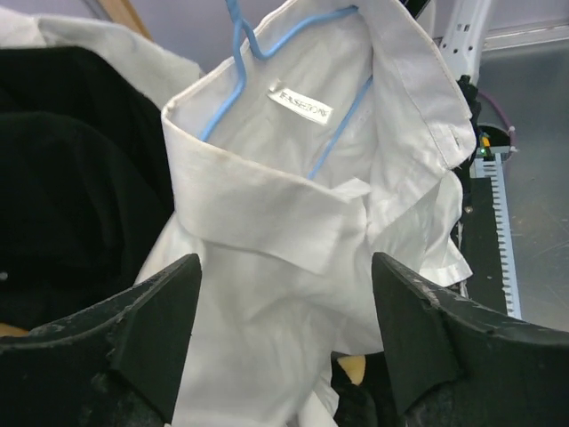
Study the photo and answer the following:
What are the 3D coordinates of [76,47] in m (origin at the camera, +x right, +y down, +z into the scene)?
(-0.223, -0.173, 0.360)

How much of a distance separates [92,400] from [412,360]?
80 millimetres

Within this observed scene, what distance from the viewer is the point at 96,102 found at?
15.62 inches

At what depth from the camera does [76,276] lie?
53.4 centimetres

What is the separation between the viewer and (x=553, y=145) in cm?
54.6

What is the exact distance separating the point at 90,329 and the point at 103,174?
389 mm

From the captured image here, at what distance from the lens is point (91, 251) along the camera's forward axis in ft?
1.68

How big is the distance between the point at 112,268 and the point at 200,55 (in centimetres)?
62.4

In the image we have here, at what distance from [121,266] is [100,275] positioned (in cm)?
5.2

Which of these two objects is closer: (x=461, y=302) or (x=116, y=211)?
(x=461, y=302)

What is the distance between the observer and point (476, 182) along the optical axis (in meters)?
0.55

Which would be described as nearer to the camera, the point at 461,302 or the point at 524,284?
the point at 461,302

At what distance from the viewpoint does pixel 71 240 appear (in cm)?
47.8

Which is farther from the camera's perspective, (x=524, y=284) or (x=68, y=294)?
(x=68, y=294)

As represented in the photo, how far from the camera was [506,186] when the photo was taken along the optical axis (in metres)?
0.53

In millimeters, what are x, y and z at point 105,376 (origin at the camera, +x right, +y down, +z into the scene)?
(-38, 34, 71)

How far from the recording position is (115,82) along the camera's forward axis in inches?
15.63
